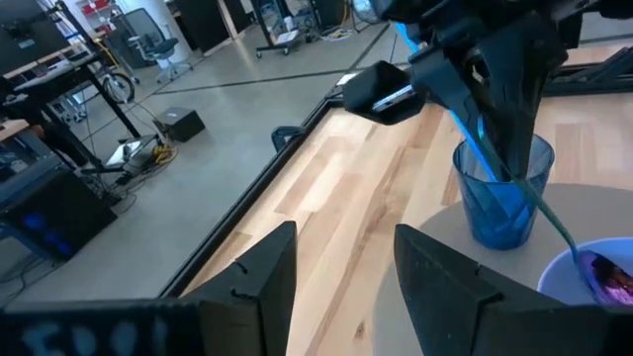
Q1. Viewed upside down, would the spoon near [609, 281] look lower in the photo than the blue faceted plastic cup near [499, 212]?
A1. no

Q2. Which way in the image should the spoon near [609, 281] be dragged so it ends up nearer the blue faceted plastic cup near [499, 212], right or left?
A2. left

Q3. If the image were mistakenly rotated a full 360 degrees, which side of centre would the blue faceted plastic cup near [499, 212] land on, left or right?
A3. right

